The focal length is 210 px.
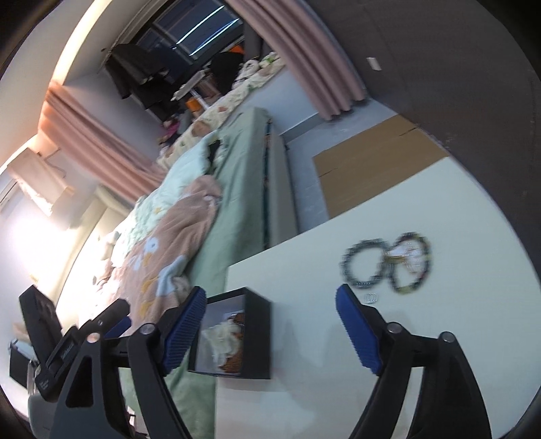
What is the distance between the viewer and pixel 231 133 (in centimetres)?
115.1

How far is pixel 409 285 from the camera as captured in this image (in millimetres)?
182

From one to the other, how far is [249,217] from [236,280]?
0.804 ft

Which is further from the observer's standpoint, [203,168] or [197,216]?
[203,168]

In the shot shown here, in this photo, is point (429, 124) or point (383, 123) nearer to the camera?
point (429, 124)

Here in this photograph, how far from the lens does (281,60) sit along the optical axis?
114.7cm

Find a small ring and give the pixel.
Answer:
(371,297)

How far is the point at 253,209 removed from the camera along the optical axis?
624 millimetres

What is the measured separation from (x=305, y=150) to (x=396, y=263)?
1.38m

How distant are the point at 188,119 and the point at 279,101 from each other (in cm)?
114.8

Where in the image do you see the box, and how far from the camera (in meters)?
(260, 338), 0.237 meters

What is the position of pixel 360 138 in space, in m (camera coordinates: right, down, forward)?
(0.558, -0.580, 1.113)

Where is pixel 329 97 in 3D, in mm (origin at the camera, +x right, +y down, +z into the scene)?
(431, -972, 1238)

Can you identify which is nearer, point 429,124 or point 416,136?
point 429,124

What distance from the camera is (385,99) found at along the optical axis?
103.4 cm

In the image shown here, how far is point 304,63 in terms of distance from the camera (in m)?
1.05

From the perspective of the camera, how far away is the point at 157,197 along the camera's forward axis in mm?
966

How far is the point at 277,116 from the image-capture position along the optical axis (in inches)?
59.67

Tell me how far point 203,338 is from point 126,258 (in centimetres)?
103.3
